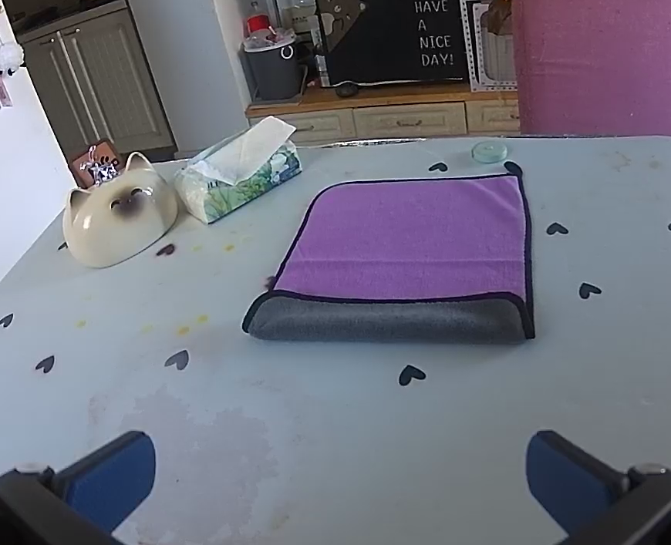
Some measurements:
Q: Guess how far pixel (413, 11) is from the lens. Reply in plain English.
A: It's roughly 213 cm from the lens.
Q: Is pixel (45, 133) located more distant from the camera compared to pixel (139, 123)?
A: nope
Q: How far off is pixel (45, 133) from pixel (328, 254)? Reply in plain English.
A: approx 118 cm
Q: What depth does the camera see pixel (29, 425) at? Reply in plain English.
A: Approximately 56 cm.
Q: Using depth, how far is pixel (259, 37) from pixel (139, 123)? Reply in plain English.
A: About 78 cm apart.
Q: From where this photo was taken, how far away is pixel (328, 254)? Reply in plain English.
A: Close to 69 cm.
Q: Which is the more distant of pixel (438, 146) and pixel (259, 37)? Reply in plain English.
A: Pixel (259, 37) is deeper.
